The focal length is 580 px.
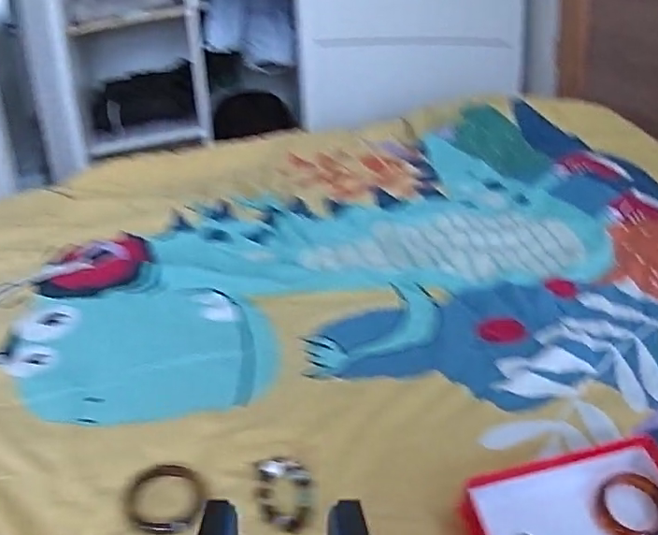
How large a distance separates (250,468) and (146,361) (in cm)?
21.4

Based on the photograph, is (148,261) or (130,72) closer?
(148,261)

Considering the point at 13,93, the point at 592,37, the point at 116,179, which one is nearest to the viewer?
the point at 116,179

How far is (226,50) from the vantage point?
1.567 metres

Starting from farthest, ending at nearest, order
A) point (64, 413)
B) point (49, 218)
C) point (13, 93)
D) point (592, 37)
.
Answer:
point (13, 93), point (592, 37), point (49, 218), point (64, 413)

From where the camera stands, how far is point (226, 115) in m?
1.973

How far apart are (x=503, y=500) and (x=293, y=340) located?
0.310 m

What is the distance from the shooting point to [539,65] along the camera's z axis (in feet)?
5.594

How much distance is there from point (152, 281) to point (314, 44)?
1.033 metres

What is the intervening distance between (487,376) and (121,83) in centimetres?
150.1

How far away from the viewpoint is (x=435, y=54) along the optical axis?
166.5 centimetres

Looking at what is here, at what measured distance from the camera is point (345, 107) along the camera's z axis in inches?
65.54

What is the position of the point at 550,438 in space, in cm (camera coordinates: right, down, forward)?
(22.2, 16.0, 52.1)

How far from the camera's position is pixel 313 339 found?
671 mm

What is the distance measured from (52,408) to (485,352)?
49.5 cm

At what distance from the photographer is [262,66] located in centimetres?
160.0

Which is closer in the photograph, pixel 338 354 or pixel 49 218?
pixel 338 354

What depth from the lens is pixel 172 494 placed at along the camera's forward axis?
1.561ft

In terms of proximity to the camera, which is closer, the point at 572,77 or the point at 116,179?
the point at 116,179

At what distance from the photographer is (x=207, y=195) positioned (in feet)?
3.436

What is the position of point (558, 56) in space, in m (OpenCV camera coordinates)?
(0.670, -0.637, 1.519)

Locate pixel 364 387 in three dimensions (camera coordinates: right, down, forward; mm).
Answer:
(37, 125, 595)

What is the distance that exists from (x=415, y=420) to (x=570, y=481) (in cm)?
16.6
